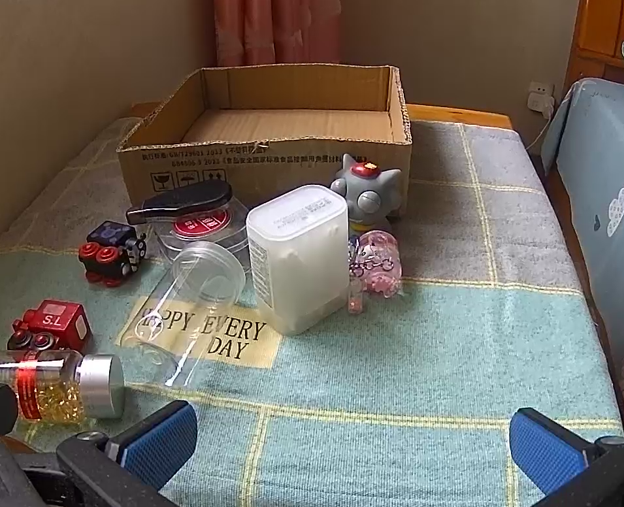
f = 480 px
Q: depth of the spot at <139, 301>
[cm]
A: 37 centimeters
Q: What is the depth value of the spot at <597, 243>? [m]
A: 0.97 meters
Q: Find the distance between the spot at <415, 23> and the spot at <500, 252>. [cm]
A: 128 centimeters
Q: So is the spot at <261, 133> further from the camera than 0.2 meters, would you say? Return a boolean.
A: true
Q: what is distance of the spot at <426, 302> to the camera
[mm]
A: 354 millimeters
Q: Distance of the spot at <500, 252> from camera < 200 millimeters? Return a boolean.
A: false
